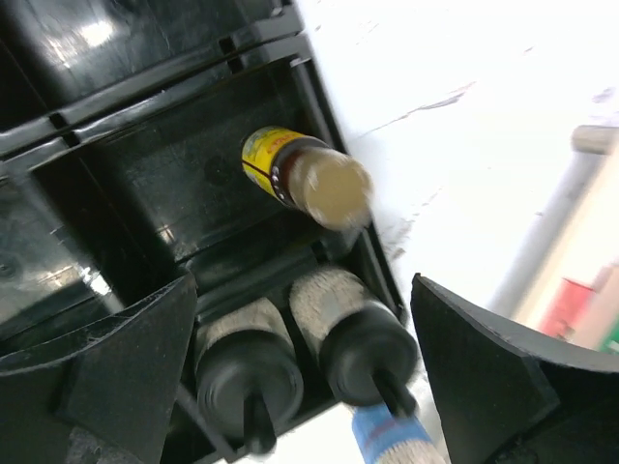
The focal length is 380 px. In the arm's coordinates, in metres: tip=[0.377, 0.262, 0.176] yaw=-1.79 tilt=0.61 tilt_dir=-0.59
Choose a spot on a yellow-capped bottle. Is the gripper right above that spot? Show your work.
Yellow-capped bottle: pixel (311, 180)
Where the gripper would land: (254, 202)
Error right in the picture ≈ 0.004 m
Error up in the picture ≈ 0.041 m
Picture right, in the arm's axes = (cos(yaw), sin(yaw)) = (cos(-1.79), sin(-1.79)) = (-0.217, -0.976)
Picture up, in the arm's axes = (-sin(yaw), cos(yaw)) = (0.976, -0.217)
Move = error right × picture right + error up × picture up = 0.004 × (-0.217, -0.976) + 0.041 × (0.976, -0.217) = (0.039, -0.013) m
New position = tip + move = (0.377, 0.262) + (0.039, -0.013) = (0.416, 0.249) m
Length of the move = √(0.039² + (-0.013)²) = 0.041 m
Lined up (within 0.02 m)? 0.041 ≥ 0.02, so no
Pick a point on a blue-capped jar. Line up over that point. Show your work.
Blue-capped jar: pixel (392, 437)
Where the gripper would land: (254, 202)
Error right in the picture ≈ 0.093 m
Error up in the picture ≈ -0.185 m
Picture right, in the arm's axes = (cos(yaw), sin(yaw)) = (cos(-1.79), sin(-1.79)) = (-0.217, -0.976)
Picture up, in the arm's axes = (-sin(yaw), cos(yaw)) = (0.976, -0.217)
Move = error right × picture right + error up × picture up = 0.093 × (-0.217, -0.976) + (-0.185) × (0.976, -0.217) = (-0.201, -0.051) m
New position = tip + move = (0.377, 0.262) + (-0.201, -0.051) = (0.176, 0.211) m
Length of the move = √((-0.201)² + (-0.051)²) = 0.207 m
Already lined up (within 0.02 m)? 0.207 ≥ 0.02, so no
